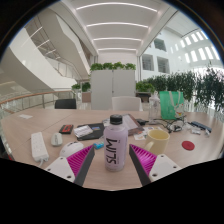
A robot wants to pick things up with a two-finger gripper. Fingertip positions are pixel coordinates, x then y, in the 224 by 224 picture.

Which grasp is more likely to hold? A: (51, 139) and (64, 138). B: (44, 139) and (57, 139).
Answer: A

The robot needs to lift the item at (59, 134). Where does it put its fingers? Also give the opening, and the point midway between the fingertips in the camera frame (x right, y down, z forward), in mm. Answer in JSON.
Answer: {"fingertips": [[50, 141], [64, 140]], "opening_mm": 80, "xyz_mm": [-268, 144, 344]}

